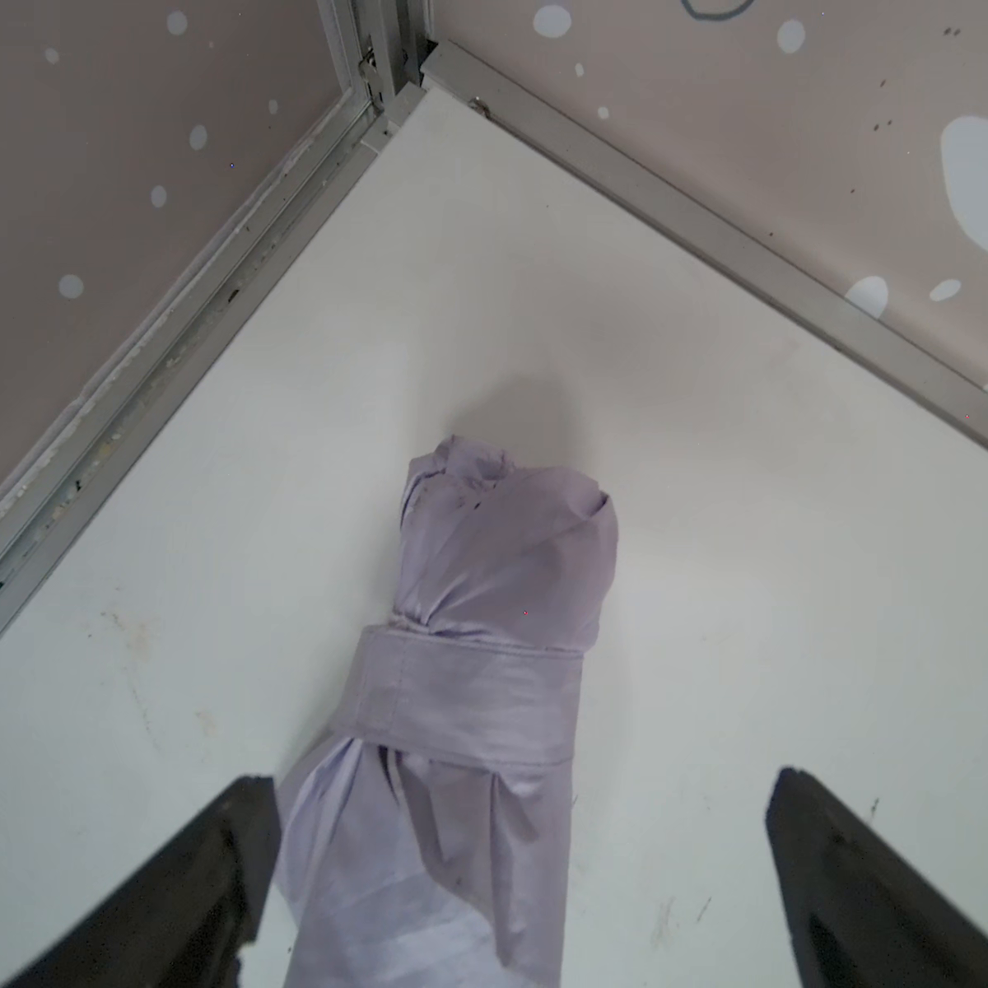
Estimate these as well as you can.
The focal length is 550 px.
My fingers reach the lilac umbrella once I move 26 mm to the left, 51 mm down and 32 mm forward.
